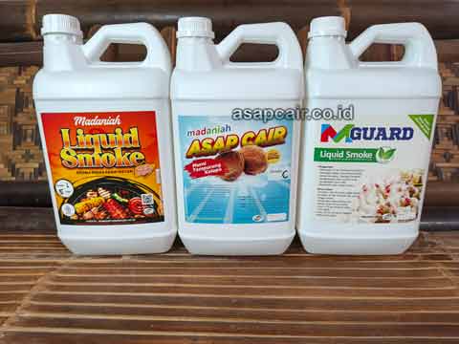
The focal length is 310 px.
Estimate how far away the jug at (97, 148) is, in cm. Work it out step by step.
Edges: (104, 25), (113, 254)
Real span ≈ 32.7 cm
Span in pixels = sqrt((113 - 104)^2 + (254 - 25)^2) = 229 px
Depth = focal length * real span / span in pixels = 310 * 32.7 / 229 = 44.3 cm
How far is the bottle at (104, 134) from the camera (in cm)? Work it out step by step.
Edges: (74, 16), (83, 254)
Real span ≈ 34.1 cm
Span in pixels = sqrt((83 - 74)^2 + (254 - 16)^2) = 238 px
Depth = focal length * real span / span in pixels = 310 * 34.1 / 238 = 44.4 cm
